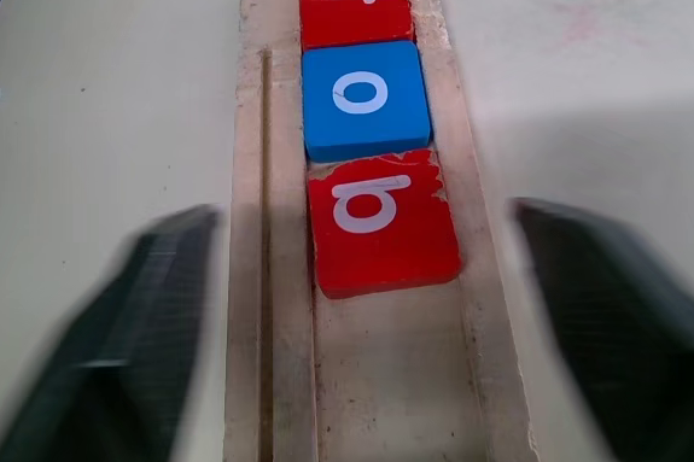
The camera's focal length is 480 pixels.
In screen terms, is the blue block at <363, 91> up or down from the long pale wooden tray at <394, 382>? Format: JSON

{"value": "up"}

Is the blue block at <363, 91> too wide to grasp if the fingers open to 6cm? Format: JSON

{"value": false}

